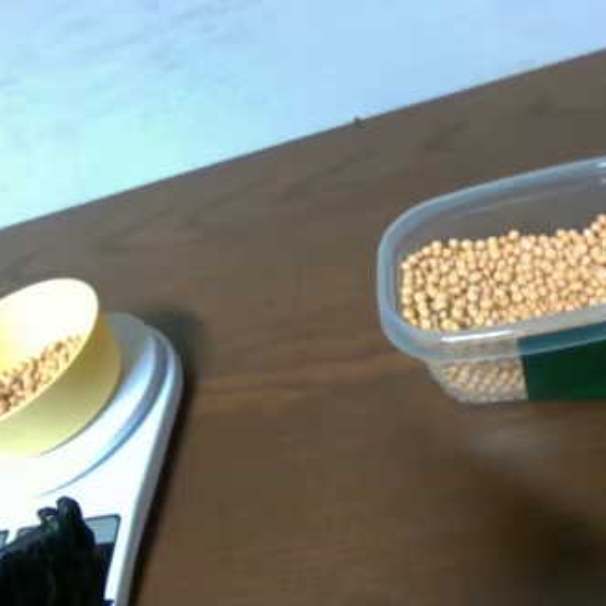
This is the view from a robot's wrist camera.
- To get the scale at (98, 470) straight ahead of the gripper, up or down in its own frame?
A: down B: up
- A: down
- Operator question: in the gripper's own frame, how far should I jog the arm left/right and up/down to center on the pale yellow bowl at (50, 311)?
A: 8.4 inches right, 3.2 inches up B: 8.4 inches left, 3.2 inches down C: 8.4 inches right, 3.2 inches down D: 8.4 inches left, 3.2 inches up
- B: 8.4 inches left, 3.2 inches down
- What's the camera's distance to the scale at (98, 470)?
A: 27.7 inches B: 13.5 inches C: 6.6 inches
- B: 13.5 inches
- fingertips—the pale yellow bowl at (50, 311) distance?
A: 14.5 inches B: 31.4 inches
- A: 14.5 inches
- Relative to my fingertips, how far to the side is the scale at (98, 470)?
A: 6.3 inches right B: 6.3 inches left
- B: 6.3 inches left
